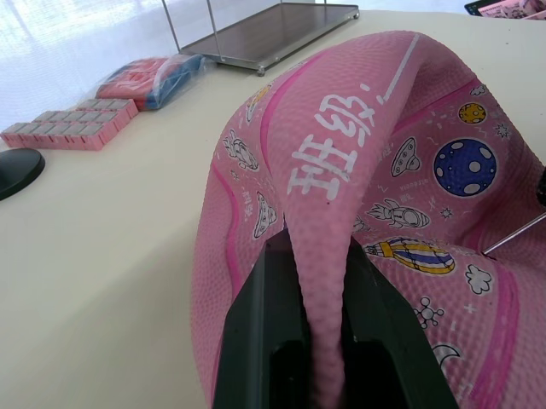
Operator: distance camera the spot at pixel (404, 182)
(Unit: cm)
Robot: 14.4 centimetres
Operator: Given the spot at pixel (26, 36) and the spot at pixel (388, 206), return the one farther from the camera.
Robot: the spot at pixel (26, 36)
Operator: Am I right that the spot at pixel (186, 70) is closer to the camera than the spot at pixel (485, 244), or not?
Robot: no
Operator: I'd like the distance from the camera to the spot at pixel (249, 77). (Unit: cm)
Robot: 48.8 centimetres
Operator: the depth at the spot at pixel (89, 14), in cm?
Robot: 50.7 centimetres
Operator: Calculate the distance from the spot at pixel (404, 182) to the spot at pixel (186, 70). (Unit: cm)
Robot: 43.8 centimetres
